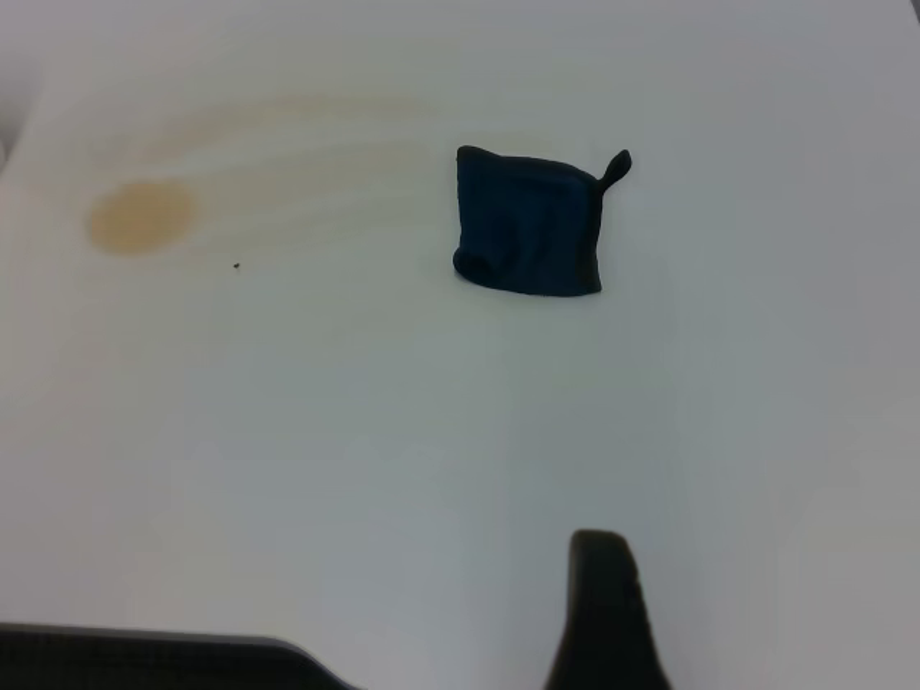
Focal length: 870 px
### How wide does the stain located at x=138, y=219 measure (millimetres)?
74 millimetres wide.

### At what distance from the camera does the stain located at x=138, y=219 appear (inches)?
Roughly 24.2 inches.

